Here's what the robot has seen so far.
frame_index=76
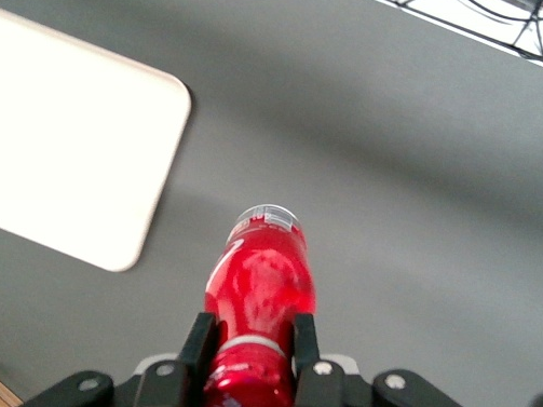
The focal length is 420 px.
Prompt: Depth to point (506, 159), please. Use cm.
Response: 52.3 centimeters

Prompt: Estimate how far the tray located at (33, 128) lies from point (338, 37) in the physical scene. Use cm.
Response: 40.9 centimeters

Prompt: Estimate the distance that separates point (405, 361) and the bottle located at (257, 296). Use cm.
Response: 48.1 centimeters

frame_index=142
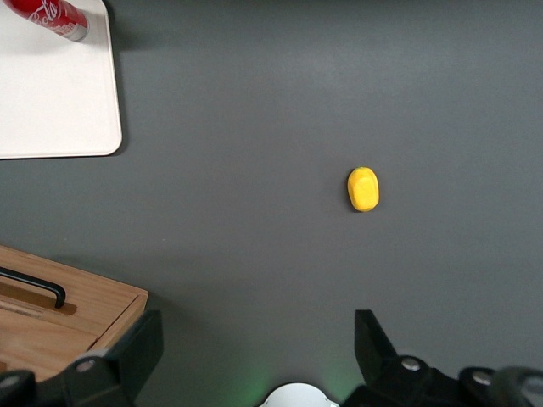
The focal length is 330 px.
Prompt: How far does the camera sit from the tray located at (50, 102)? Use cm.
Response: 55.8 centimeters

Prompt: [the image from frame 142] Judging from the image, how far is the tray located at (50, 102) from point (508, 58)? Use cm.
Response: 80.8 centimeters

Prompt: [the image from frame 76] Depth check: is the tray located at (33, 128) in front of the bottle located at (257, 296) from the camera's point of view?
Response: no

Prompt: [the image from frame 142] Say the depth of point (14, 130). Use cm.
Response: 56.4 centimeters

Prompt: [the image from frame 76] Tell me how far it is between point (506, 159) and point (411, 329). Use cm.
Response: 25.2 centimeters

